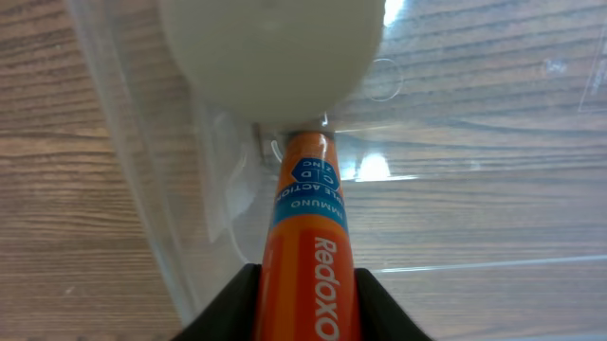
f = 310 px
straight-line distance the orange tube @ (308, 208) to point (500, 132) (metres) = 0.13
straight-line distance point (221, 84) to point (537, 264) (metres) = 0.23
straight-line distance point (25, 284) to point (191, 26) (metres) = 0.21
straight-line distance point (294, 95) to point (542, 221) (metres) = 0.18
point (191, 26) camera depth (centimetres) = 14
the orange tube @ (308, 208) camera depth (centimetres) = 10
